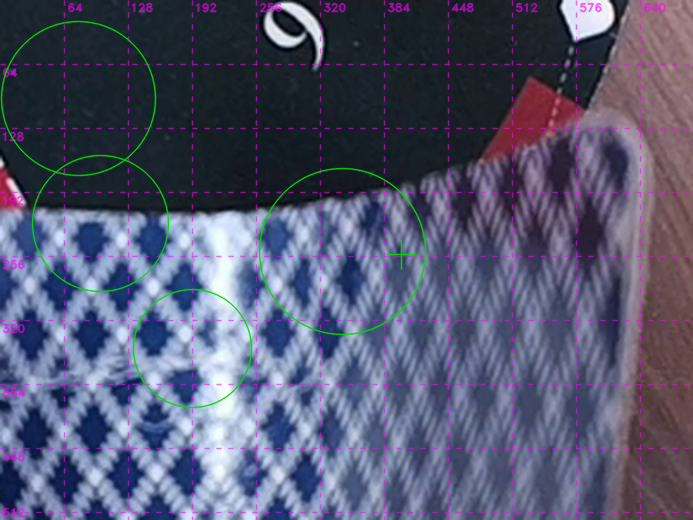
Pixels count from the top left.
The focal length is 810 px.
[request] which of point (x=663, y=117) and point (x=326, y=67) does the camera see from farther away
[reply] My answer is point (x=663, y=117).
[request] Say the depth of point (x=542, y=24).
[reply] 16.2 cm or so.
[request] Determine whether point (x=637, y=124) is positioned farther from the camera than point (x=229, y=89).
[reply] yes
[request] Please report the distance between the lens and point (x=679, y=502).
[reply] 17.3 cm from the camera.
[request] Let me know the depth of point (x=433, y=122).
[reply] The depth is 15.2 cm.
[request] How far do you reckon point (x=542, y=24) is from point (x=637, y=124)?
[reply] Roughly 3.2 cm in a straight line.
